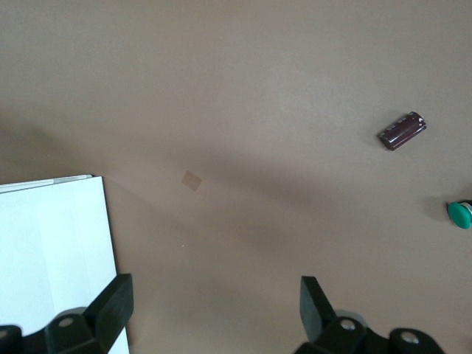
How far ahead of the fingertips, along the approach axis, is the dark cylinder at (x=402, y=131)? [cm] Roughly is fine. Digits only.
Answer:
23
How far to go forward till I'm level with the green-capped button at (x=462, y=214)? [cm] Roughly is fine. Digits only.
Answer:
22
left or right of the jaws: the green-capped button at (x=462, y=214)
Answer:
right
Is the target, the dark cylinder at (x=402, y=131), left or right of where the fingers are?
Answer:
right
